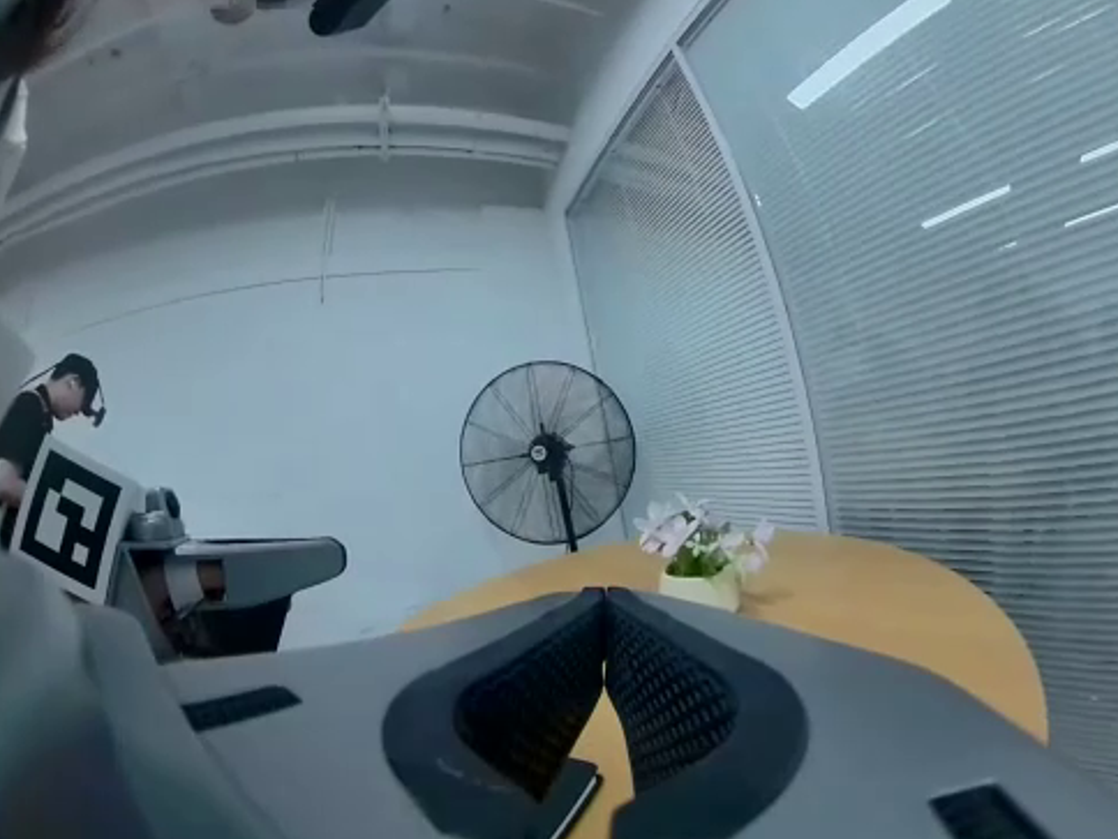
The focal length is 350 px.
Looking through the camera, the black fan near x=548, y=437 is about 1.47 m away.
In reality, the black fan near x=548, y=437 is 0.78 m wide.
